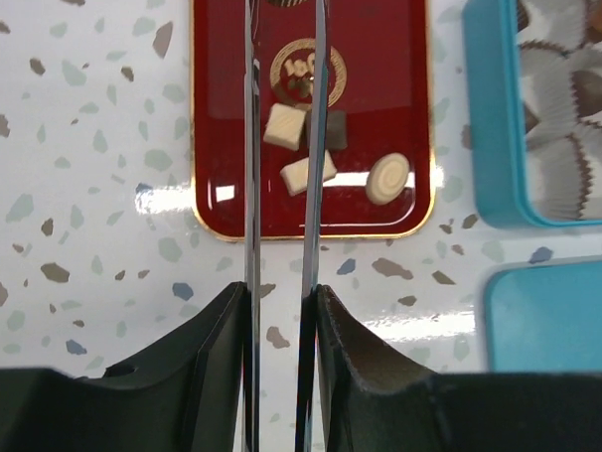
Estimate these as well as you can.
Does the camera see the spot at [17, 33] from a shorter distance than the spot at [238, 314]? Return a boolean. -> False
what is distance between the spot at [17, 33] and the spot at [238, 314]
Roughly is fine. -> 12 inches or so.
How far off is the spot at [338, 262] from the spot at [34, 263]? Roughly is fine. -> Roughly 9 inches in a straight line.
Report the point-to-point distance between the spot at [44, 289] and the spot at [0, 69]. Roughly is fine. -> approx 6 inches
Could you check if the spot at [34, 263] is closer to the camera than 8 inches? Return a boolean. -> False
